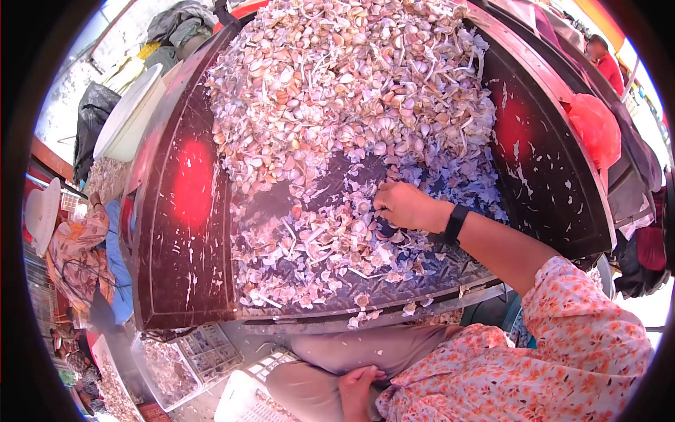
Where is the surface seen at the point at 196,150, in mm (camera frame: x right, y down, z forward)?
(-316, -148, 340)

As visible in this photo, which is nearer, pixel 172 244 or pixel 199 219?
pixel 172 244

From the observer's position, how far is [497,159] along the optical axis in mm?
364

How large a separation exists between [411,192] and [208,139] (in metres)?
0.441

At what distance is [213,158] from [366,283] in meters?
0.425

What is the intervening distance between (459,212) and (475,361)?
23.2cm

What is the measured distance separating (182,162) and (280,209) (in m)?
0.233

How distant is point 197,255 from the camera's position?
12.38 inches

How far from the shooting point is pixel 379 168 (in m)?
0.438

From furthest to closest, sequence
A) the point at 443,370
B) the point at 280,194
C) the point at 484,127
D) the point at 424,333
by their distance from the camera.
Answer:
the point at 280,194 > the point at 424,333 > the point at 484,127 > the point at 443,370

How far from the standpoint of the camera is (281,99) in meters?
0.387

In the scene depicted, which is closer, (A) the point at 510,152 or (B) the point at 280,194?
(A) the point at 510,152

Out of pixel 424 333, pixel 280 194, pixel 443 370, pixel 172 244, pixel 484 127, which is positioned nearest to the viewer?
pixel 172 244

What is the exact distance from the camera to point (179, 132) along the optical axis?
28.8 centimetres

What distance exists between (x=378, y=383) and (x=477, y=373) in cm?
25.1

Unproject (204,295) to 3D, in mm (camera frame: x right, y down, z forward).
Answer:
(-266, 132, 309)

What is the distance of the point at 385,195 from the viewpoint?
35.1cm

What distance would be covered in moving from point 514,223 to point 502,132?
180mm

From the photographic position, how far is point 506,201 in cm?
36.2

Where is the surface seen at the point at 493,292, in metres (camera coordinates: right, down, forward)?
(0.280, 0.137, 0.343)

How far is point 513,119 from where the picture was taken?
0.266m

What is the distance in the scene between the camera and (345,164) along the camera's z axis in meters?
0.451
